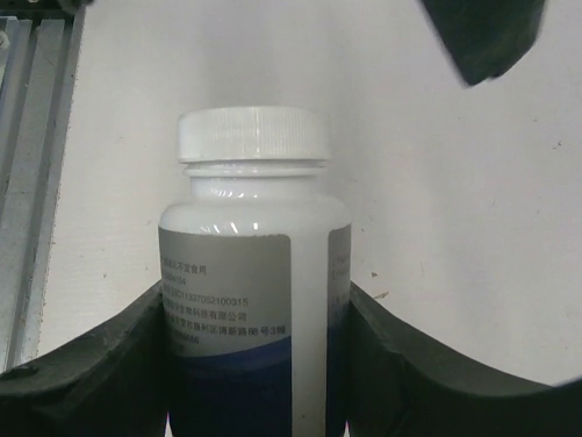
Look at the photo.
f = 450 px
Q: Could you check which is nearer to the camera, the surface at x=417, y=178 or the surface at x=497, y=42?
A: the surface at x=497, y=42
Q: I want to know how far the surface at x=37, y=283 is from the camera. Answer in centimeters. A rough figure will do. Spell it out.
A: thirty centimetres
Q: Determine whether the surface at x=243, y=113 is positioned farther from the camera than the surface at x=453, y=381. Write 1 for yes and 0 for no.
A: 1
